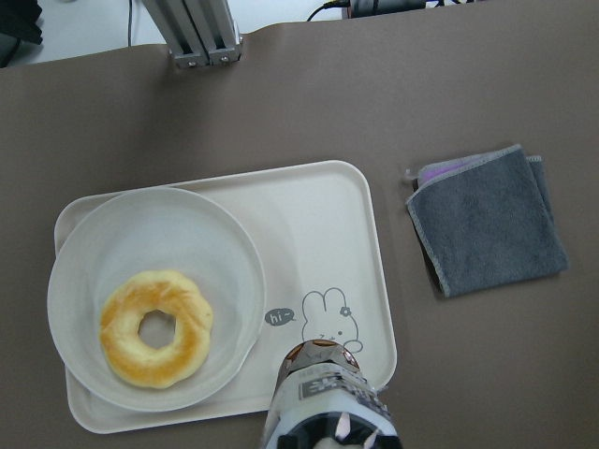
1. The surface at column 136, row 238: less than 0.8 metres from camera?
Yes
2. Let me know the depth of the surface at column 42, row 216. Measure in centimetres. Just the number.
43.2
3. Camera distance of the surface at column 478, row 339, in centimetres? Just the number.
41.3
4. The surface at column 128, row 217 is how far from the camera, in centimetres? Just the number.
42.0
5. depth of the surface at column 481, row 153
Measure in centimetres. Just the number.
43.4
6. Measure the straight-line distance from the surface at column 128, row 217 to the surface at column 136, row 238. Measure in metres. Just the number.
0.022
